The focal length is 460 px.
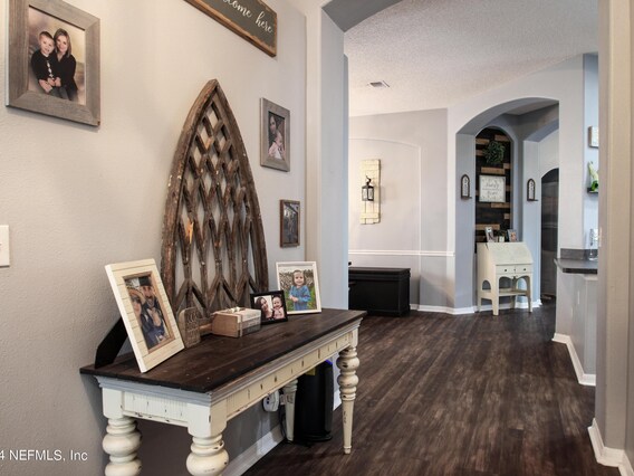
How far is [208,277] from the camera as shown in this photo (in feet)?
6.36

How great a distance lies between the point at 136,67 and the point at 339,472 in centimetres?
195

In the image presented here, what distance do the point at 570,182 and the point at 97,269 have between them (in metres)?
4.49

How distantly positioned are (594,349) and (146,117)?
340 cm

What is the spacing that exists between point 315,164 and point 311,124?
24 cm

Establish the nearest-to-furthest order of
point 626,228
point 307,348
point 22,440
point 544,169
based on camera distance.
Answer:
point 22,440 → point 307,348 → point 626,228 → point 544,169

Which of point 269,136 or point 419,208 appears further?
point 419,208

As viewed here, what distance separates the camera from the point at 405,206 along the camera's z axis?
647 centimetres

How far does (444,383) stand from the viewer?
3.46m

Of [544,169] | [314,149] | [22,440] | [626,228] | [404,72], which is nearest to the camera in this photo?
[22,440]

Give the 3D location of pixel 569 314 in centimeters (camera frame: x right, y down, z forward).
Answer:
(251, 76, 453)

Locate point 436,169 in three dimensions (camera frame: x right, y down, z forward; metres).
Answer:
(1.63, -0.93, 6.22)

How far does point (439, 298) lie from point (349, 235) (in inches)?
61.5

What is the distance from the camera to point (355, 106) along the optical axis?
20.1 feet

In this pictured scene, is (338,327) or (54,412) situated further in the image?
(338,327)

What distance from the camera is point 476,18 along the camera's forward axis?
3.61m

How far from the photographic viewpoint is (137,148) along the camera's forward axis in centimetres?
161

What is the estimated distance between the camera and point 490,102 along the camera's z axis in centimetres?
552

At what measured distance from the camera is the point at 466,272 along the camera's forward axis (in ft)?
20.5

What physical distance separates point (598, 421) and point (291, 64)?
256 cm

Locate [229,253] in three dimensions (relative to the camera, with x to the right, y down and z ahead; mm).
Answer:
(-390, 67, 2047)

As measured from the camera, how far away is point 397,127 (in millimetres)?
6440
